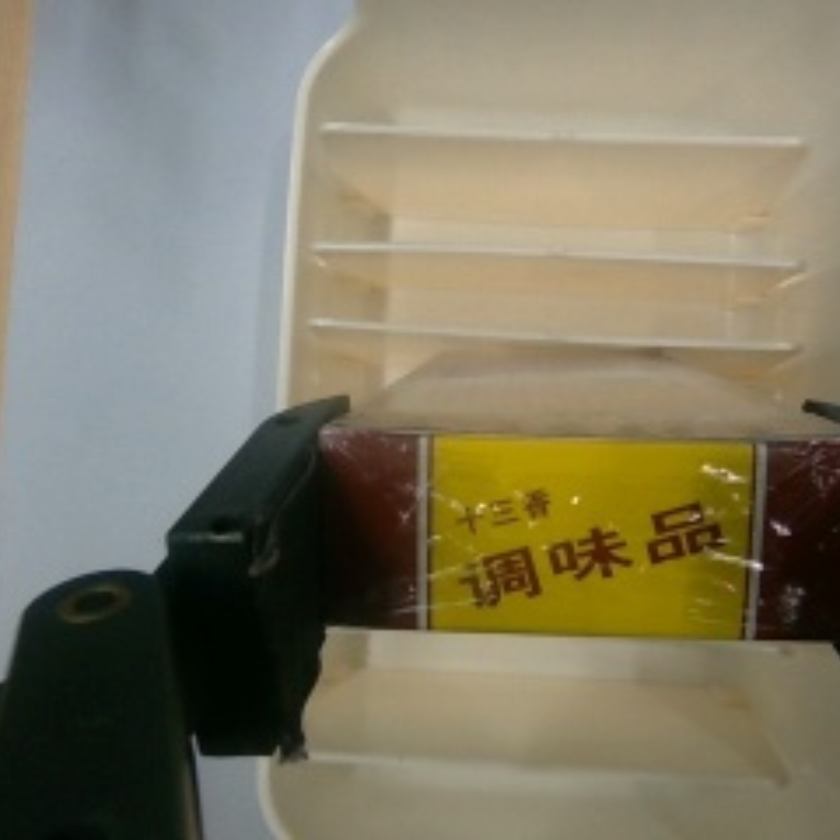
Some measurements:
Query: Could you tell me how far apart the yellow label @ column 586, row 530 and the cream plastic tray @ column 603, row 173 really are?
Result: I get 5.7in.
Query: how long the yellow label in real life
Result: It's 1.3in long.
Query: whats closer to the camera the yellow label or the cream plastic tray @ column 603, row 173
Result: The yellow label.
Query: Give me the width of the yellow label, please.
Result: 0.8in
